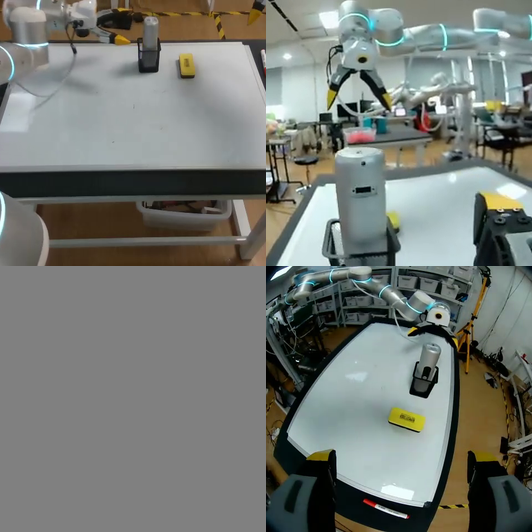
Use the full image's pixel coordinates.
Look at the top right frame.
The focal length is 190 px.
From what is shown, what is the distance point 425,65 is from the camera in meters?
5.093

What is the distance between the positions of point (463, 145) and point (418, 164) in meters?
0.948

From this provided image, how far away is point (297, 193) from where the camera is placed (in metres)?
2.060

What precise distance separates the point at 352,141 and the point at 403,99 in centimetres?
59.4

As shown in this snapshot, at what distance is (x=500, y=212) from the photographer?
7.7cm

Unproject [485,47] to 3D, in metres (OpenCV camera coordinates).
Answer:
(0.338, -0.306, 0.602)

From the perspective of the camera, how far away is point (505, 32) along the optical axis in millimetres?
558

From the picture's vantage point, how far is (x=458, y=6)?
256.0cm

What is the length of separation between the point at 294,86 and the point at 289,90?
19.6 cm

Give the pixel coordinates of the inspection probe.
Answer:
(360, 192)

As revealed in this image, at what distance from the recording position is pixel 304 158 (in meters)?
2.244

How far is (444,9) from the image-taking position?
2688 mm

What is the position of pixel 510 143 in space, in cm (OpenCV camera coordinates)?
(152.8, 18.3, 224.4)

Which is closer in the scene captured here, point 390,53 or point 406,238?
point 406,238

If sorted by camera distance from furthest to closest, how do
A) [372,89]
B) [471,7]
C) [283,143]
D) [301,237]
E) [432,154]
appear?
[432,154] > [471,7] > [283,143] > [372,89] > [301,237]

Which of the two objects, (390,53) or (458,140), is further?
(458,140)

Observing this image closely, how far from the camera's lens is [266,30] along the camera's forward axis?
2.387m

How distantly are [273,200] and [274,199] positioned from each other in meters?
0.018
